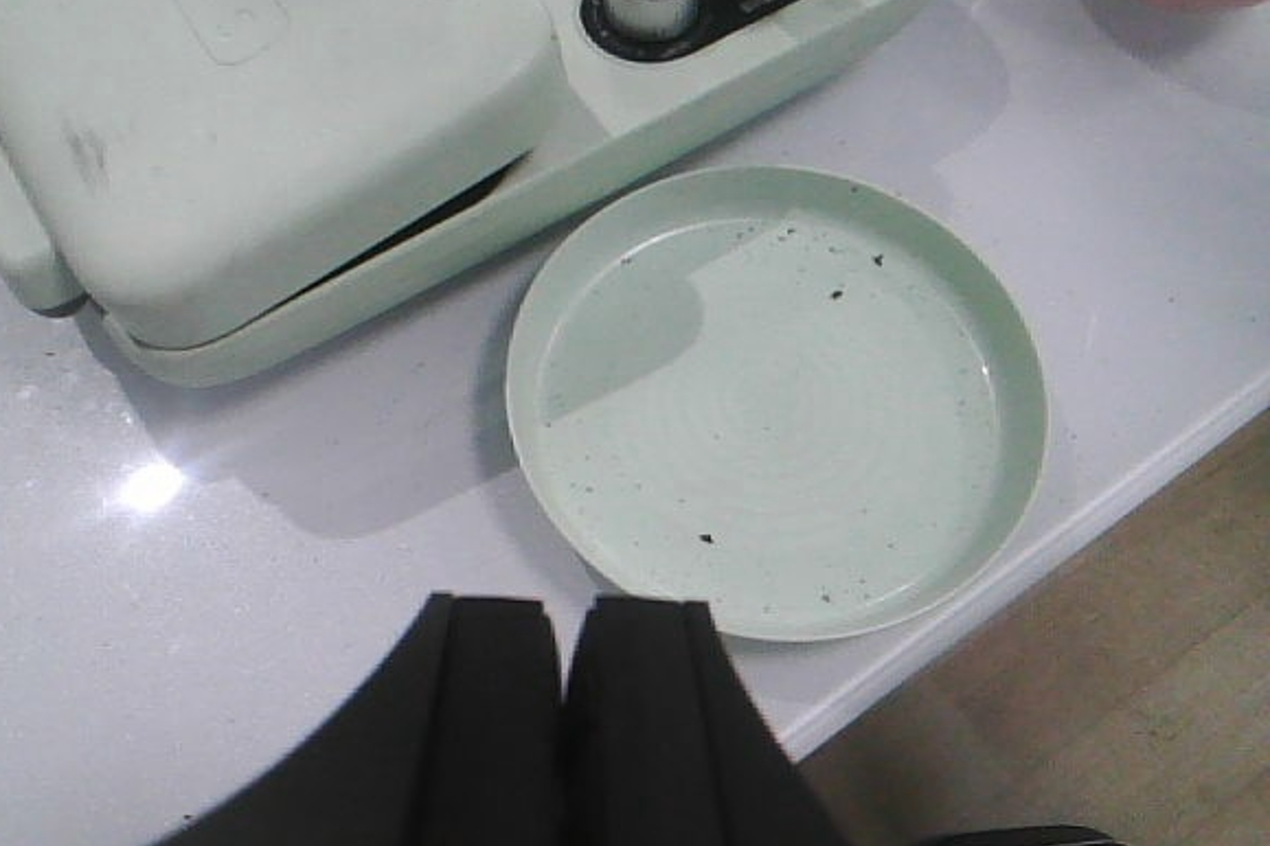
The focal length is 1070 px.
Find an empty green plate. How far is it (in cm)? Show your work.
Position in the image: (777, 404)
Opposite edges: (530, 290), (1022, 510)
Size in pixels = √((1022 − 530)² + (510 − 290)²) = 539 px
True size ≈ 18.3 cm
Depth = focal length × true size / size in pixels = 1070 × 18.3 / 539 = 36.3 cm
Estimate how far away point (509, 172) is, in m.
0.362
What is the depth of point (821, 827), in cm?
8.0
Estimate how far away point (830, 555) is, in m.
0.359
